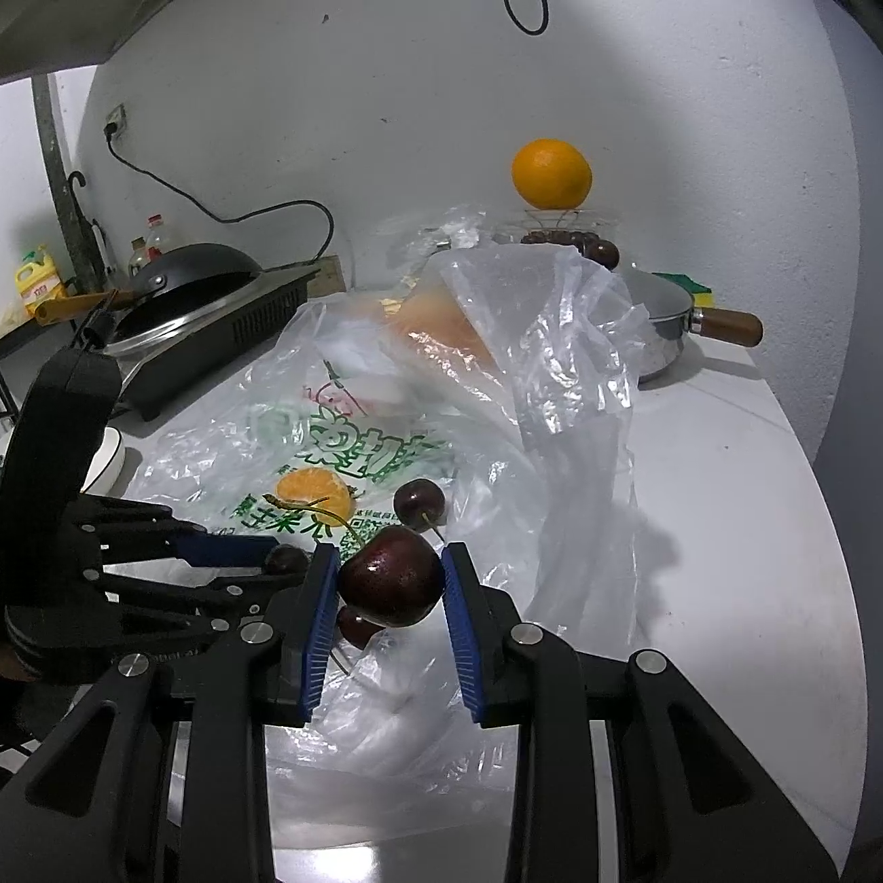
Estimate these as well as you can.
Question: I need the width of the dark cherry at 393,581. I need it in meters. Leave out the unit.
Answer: 0.027

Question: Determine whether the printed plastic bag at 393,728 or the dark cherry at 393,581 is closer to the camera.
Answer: dark cherry

